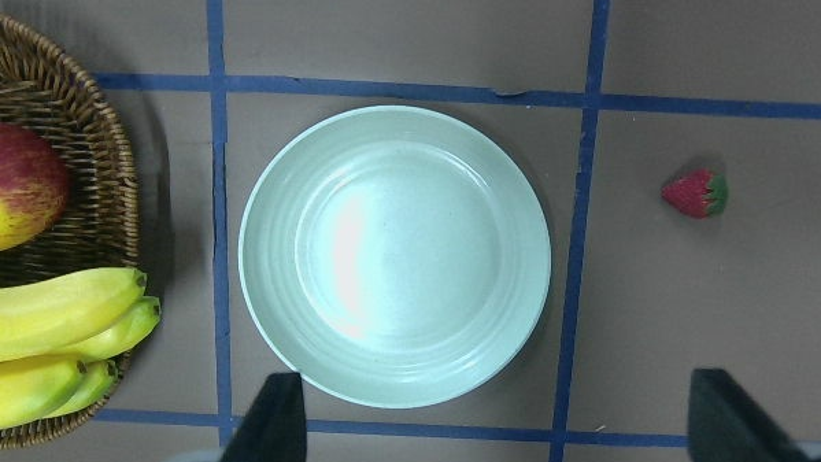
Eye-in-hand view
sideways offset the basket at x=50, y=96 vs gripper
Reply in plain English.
I need to move sideways to line up with the basket at x=50, y=96, and the move is 0.267 metres left.
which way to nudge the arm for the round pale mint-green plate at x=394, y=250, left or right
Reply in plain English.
Relative to the gripper, the round pale mint-green plate at x=394, y=250 is on the left.
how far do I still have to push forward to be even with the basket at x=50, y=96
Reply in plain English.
For the fingertips to be even with the basket at x=50, y=96, the arm must advance 0.254 metres.
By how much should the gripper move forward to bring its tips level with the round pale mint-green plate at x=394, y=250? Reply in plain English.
The gripper's remaining advance to be level with the round pale mint-green plate at x=394, y=250 is 0.263 metres.
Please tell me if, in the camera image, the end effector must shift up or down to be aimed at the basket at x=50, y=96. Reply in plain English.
The gripper, to aim squarely at the basket at x=50, y=96, must move in the image up.
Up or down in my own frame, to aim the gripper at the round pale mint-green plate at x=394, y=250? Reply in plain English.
In the gripper's own frame, the vertical direction toward the round pale mint-green plate at x=394, y=250 is down.
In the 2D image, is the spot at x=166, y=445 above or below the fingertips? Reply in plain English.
The spot at x=166, y=445 appears below the fingertips in the 2D image.
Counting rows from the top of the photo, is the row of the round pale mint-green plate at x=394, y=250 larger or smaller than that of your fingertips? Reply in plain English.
The row number is smaller for the round pale mint-green plate at x=394, y=250.
